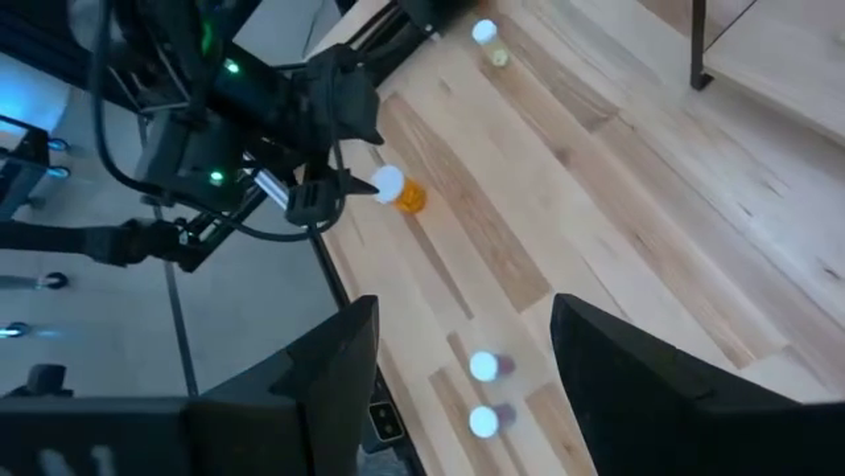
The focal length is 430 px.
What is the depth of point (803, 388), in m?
0.33
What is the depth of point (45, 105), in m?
3.10
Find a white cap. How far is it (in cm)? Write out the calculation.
Position in the image: (388, 179)
Endpoints: (388, 165), (388, 202)
Span in the image = 202 - 165 = 37 px
Actual span ≈ 4.6 cm
Distance from the camera = focal length · actual span / span in the image = 430 · 4.6 / 37 = 53.5 cm
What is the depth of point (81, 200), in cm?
281.6
